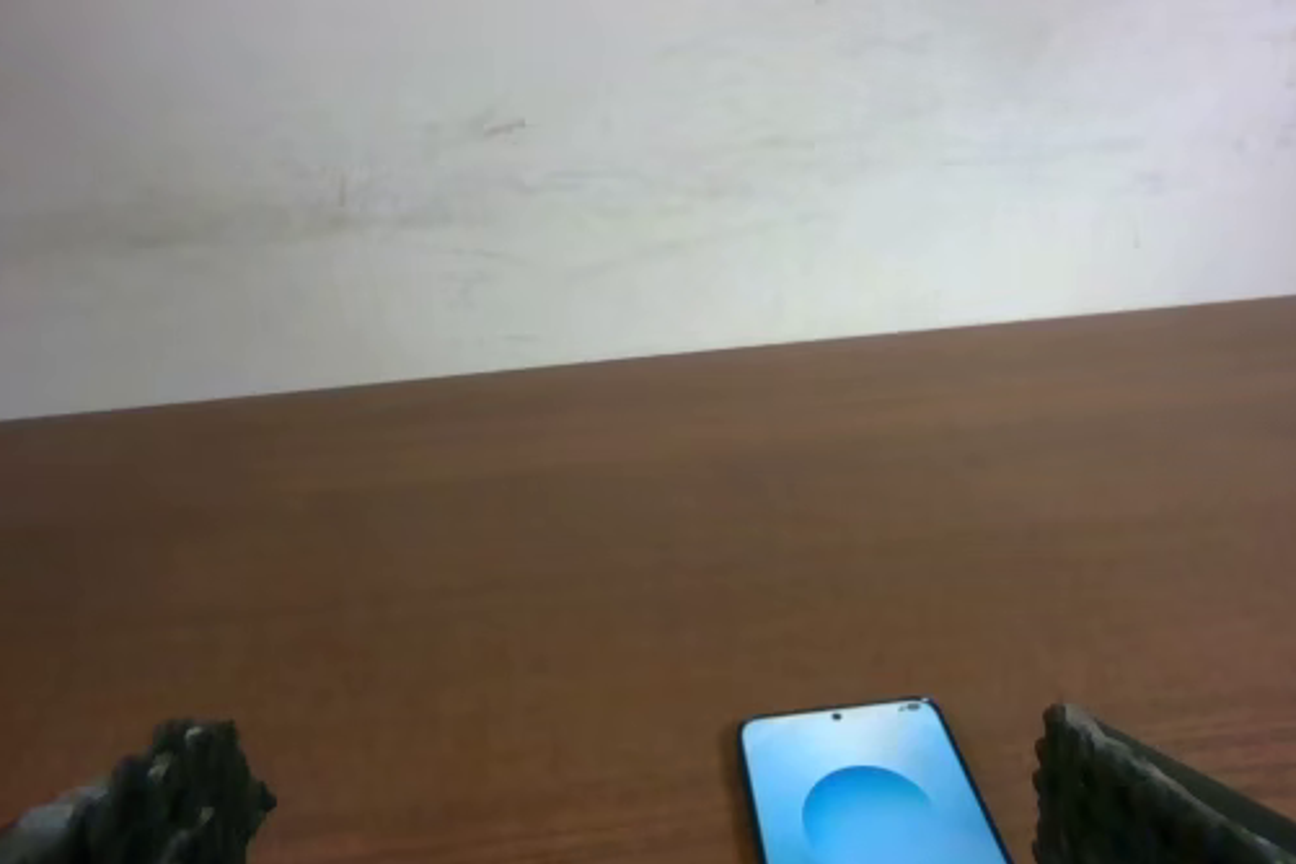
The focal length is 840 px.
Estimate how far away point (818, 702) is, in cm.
32.4
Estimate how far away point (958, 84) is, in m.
0.54
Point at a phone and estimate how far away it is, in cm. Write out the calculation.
Location: (883, 852)
Opposite edges: (758, 839), (987, 812)
Span in pixels = √((987 - 758)² + (839 - 812)²) = 231 px
Real span ≈ 7.5 cm
Distance from the camera = focal length × real span / span in pixels = 840 × 7.5 / 231 = 27.3 cm
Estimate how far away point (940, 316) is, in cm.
61.5
